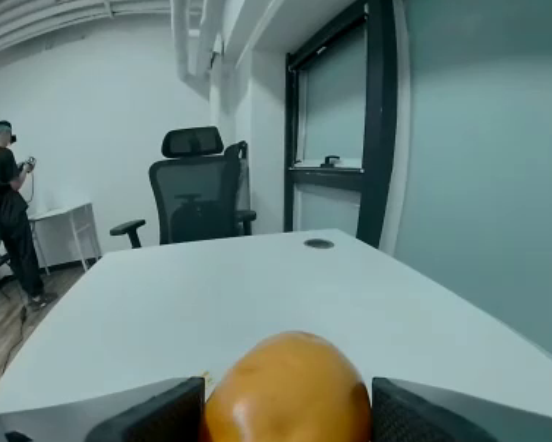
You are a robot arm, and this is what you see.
**Question:** Which one is more in the foreground, point (x=179, y=334) or point (x=202, y=231)?
**Answer:** point (x=179, y=334)

**Question:** Guess how far point (x=387, y=286) is from the lens. (Unit: millimetres) Leave out the unit.
**Answer:** 322

**Question:** I want to know how far point (x=341, y=173) is from the camera. (Unit: millimetres) Leave out the unit.
**Answer:** 1144

**Question:** What's the distance to point (x=331, y=97) from the camera position? (Unit: millimetres) Leave out the unit.
**Answer:** 1283

**Question:** So how far away from us is point (x=92, y=362) in this picture? (Unit: millimetres) Leave out the unit.
**Answer:** 169

**Question:** How far is point (x=387, y=286) away from point (x=341, y=173)? (Unit: millimetres) Leave out the unit.
**Answer:** 909

**Question:** Is the separation between point (x=204, y=234) and the camera under 2000 mm?
**Answer:** yes

**Question:** Tell me the distance between point (x=92, y=362) and point (x=179, y=334). (Unit: millimetres) Leave out the unit.
**Answer:** 104

